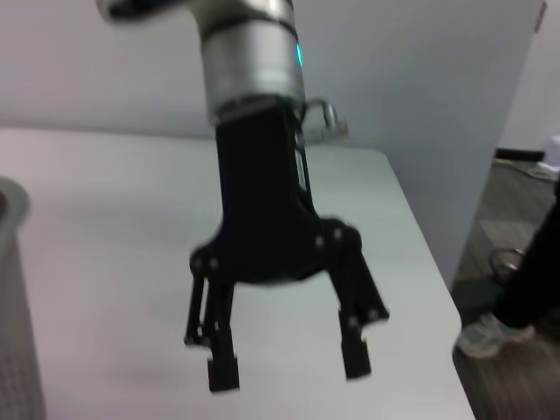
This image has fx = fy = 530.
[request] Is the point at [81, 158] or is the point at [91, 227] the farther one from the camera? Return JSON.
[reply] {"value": "point at [81, 158]"}
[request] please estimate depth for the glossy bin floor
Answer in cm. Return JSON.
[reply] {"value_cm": null}
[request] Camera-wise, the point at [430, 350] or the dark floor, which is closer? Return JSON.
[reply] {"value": "point at [430, 350]"}
